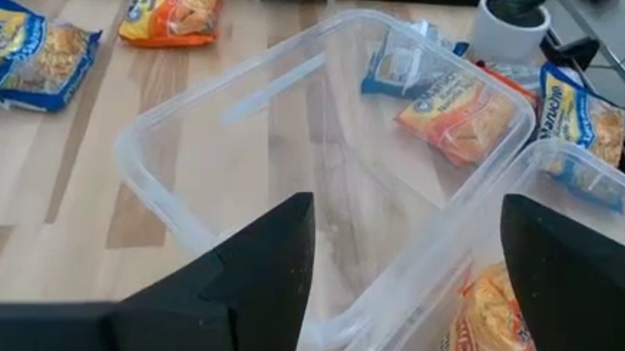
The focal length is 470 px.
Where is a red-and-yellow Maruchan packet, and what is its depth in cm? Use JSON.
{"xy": [174, 12], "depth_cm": 55.5}
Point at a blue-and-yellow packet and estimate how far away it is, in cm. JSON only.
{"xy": [26, 62], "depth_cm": 47.1}
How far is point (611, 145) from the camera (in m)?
0.514
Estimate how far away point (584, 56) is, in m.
0.674
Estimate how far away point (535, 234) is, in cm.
8.7
